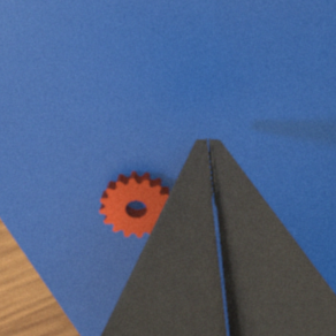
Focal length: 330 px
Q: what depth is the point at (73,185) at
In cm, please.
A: 20.0
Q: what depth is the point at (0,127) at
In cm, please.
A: 18.1
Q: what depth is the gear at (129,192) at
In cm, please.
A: 19.2
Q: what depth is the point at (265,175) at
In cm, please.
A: 19.4
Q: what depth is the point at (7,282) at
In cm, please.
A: 24.4
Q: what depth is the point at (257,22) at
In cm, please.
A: 14.8
